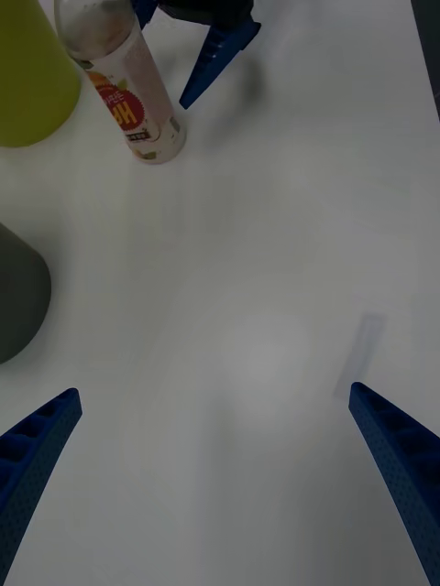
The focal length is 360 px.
(1) Give me the depth of the bottle seen at (128, 92). Round it.
Solution: 0.32 meters
(2) Compute the depth of the green bin seen at (27, 82) in camera coordinates. Round it.
Solution: 0.42 meters
(3) I'd like the distance from the camera to the surface at (278, 273). Round it.
Solution: 0.36 meters
(4) Who's farther from the camera here, the gray bin seen at (18, 293) or the surface at (379, 506)?
Solution: the gray bin seen at (18, 293)
